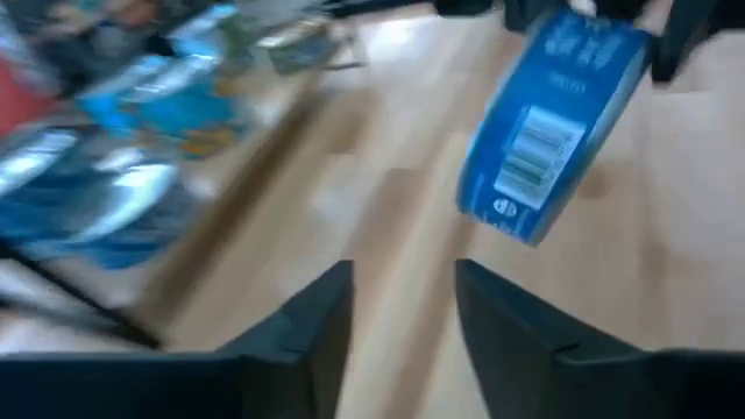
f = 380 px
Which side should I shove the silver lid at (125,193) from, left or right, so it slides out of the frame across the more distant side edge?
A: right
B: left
B
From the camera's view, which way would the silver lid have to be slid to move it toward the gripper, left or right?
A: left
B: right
B
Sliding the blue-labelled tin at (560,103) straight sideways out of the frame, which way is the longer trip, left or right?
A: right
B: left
B
